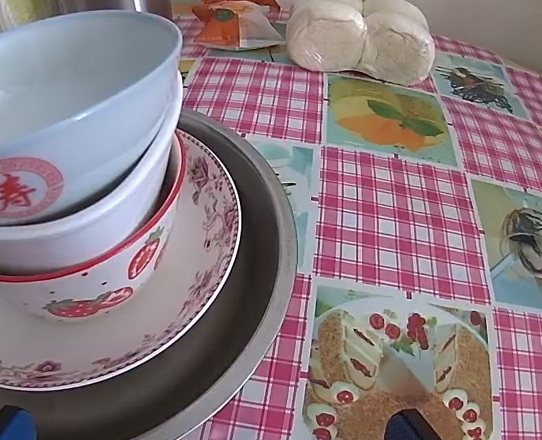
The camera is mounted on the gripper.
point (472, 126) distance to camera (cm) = 37
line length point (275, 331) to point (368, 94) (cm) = 29
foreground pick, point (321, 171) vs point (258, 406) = point (258, 406)
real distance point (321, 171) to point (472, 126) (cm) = 18
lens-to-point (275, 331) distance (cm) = 16
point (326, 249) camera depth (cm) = 26
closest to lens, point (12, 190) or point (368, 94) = point (12, 190)
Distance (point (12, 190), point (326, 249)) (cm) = 20
